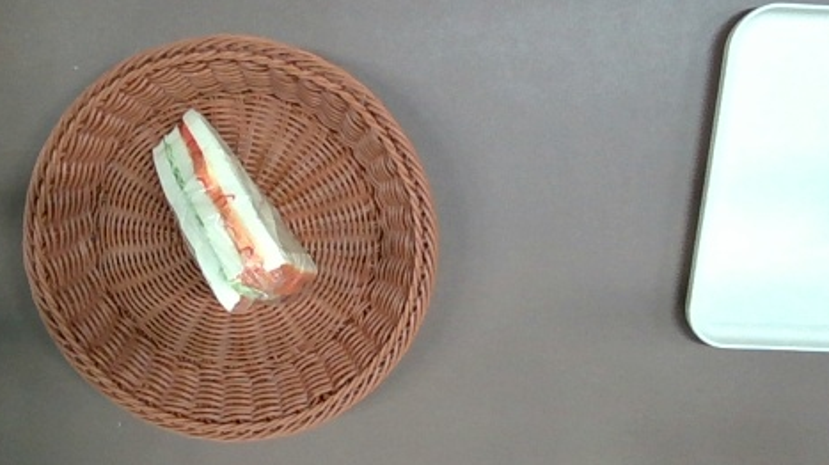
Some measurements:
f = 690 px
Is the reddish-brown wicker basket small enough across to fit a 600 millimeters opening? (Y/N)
Y

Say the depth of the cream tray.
About 533 millimeters from the camera.

